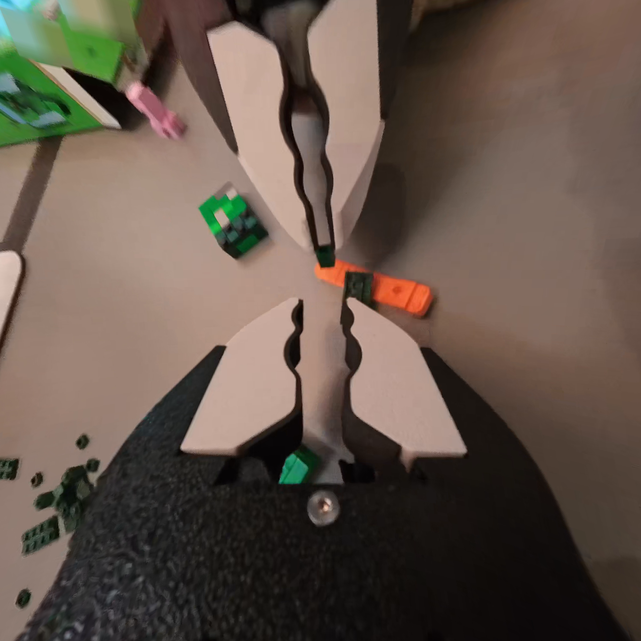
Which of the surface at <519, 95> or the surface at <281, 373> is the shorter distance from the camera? The surface at <281, 373> is closer.
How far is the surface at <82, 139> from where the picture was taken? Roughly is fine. I'd say 0.31 m.
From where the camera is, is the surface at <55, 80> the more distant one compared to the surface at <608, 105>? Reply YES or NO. YES.
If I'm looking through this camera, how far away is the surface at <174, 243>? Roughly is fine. It's roughly 0.23 m from the lens.
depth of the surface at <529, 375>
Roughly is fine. 0.13 m from the camera.
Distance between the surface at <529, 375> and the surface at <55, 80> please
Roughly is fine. My estimate is 0.44 m.
